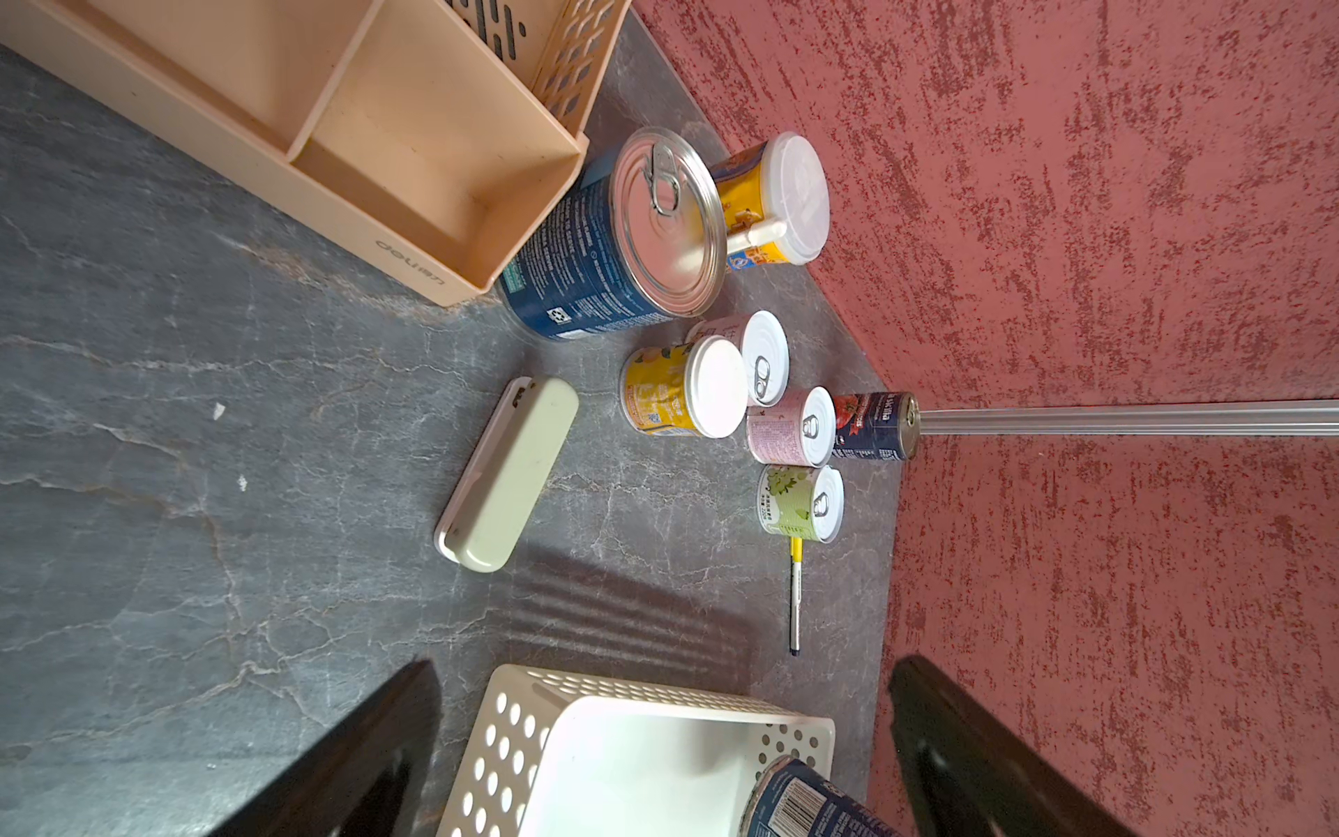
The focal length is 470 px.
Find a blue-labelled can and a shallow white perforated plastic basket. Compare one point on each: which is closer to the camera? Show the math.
Blue-labelled can: at (621, 263), depth ≈ 21.1 cm
Shallow white perforated plastic basket: at (593, 757), depth ≈ 33.0 cm
Depths: 21.1 < 33.0
Answer: blue-labelled can
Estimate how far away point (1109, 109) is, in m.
0.37
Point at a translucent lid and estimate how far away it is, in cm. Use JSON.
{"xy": [792, 169], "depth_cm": 25.8}
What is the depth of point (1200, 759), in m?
0.58
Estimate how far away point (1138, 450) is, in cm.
71.9
